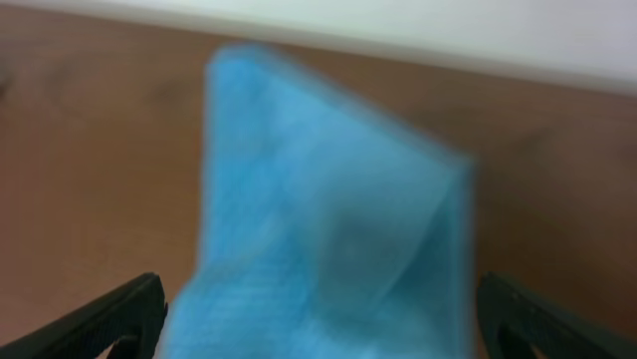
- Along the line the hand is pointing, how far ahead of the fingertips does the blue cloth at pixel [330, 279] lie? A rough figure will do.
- About 10 cm.
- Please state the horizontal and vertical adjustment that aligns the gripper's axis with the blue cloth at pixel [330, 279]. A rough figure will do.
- Right 1 cm, then down 8 cm.
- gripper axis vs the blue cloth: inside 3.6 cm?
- no
